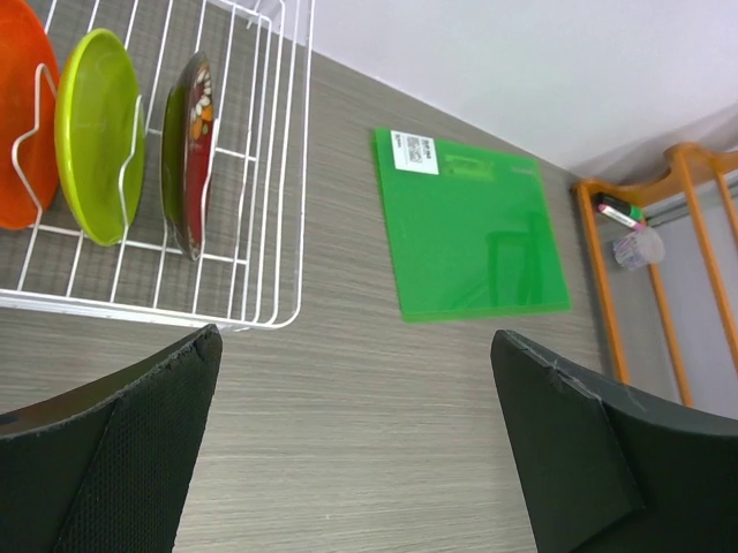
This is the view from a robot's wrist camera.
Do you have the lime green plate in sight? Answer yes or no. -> yes
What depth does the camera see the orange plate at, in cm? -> 30.0 centimetres
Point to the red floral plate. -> column 190, row 150
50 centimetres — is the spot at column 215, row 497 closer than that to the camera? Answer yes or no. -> yes
